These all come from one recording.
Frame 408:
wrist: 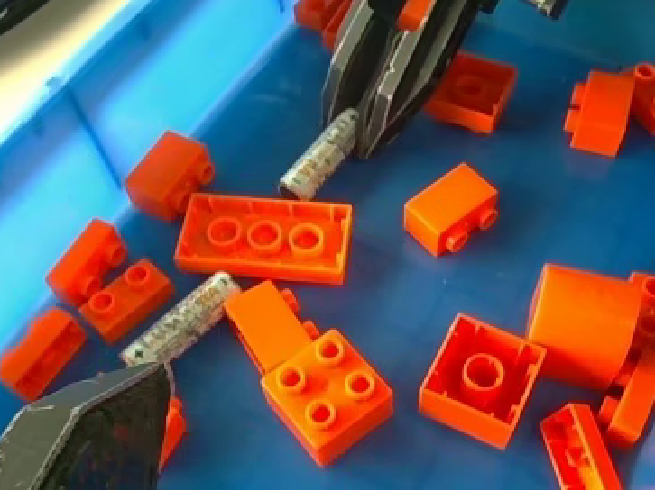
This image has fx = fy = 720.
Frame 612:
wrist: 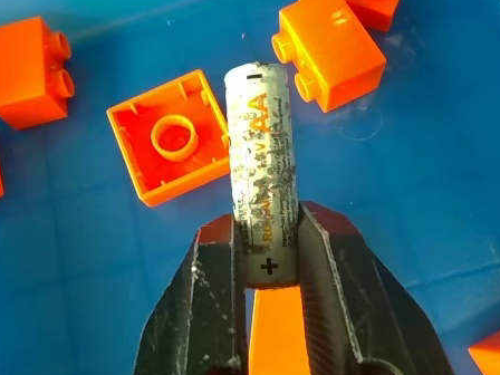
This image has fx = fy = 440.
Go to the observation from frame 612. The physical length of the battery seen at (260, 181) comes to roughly 4.8 centimeters.
